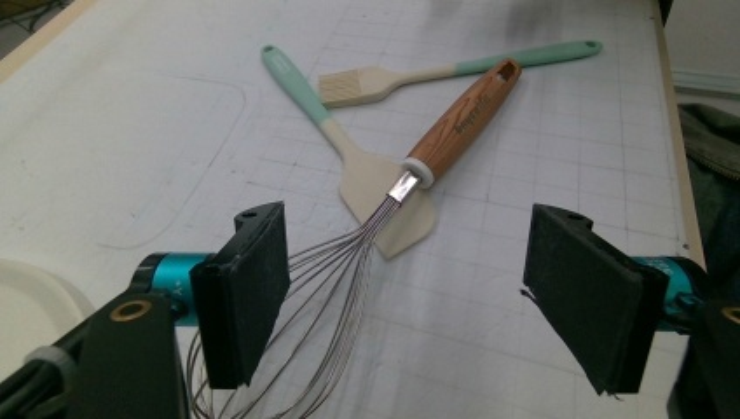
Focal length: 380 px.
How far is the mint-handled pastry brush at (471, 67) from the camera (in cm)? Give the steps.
Physical span ≈ 20.1 cm
Opposite edges: (319, 92), (600, 46)
Apparent span = √((600 - 319)² + (92 - 46)²) = 285 px
Distance = focal length · physical span / apparent span = 380 · 20.1 / 285 = 26.8 cm
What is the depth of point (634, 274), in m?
0.07
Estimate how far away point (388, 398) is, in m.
0.16
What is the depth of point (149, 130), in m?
0.27
